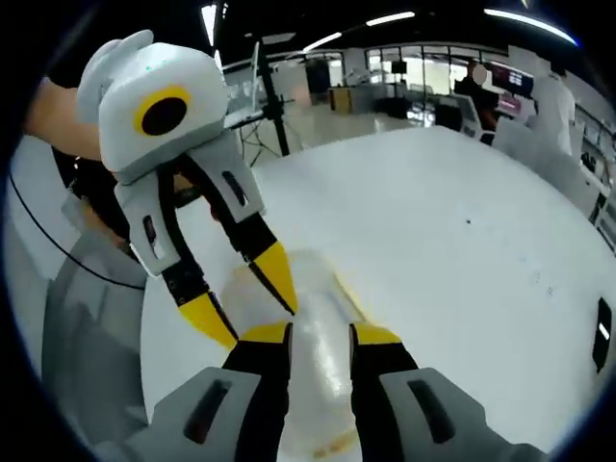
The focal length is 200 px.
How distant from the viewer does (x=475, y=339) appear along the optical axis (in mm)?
155

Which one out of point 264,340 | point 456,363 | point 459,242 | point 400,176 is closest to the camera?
point 264,340

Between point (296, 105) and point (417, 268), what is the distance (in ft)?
19.648

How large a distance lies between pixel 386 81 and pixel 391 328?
573.1 cm

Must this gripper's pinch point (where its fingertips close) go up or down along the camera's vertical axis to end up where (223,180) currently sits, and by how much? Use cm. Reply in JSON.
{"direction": "up", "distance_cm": 8.8}

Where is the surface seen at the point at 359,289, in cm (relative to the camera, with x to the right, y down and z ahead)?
(5.2, 6.6, 23.8)

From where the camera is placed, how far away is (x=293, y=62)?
408.5 cm

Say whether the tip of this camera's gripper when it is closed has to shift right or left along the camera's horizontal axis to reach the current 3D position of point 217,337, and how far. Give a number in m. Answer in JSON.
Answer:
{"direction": "left", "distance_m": 0.068}

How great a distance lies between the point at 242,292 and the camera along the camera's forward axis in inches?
10.11

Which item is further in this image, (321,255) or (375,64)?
(375,64)

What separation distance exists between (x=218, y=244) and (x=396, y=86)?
216.26 inches

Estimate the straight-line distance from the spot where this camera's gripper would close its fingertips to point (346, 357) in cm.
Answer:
8.9

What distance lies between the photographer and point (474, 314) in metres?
0.178

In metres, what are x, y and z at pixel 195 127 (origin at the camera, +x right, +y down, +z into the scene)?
(-0.062, -0.055, 0.081)

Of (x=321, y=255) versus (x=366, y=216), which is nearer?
(x=321, y=255)

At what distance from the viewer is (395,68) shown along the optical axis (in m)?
3.311

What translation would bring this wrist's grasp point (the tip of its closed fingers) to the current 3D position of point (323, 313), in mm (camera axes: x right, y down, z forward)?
(-3, 35, 94)

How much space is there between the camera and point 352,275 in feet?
0.833

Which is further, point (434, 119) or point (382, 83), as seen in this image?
point (382, 83)

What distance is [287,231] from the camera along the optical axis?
1.096 ft

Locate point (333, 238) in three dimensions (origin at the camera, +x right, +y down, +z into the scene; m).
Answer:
(0.025, 0.006, 0.308)

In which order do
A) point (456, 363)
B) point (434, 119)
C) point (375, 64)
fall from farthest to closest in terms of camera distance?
point (375, 64)
point (434, 119)
point (456, 363)

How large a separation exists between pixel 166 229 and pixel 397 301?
0.233m

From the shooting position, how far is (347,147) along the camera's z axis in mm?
588

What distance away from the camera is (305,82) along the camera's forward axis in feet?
14.870

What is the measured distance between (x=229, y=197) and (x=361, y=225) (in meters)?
0.240
